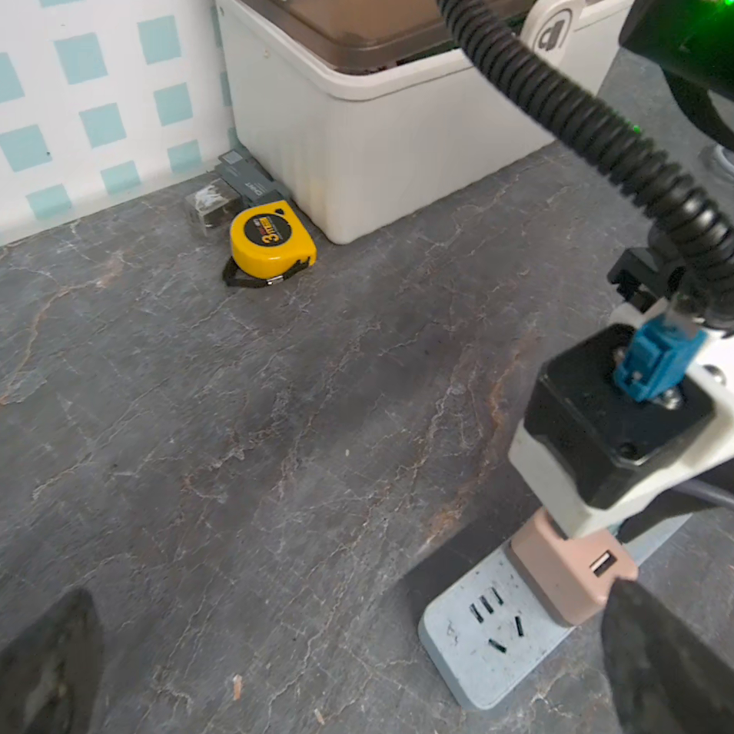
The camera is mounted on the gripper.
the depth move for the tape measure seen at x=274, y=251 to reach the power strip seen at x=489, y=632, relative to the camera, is closer
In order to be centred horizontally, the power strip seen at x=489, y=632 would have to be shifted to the left.
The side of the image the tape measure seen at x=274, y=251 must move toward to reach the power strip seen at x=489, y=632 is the right.
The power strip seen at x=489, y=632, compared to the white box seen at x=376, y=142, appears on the right side in the image.
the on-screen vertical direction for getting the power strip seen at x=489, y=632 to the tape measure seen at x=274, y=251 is up
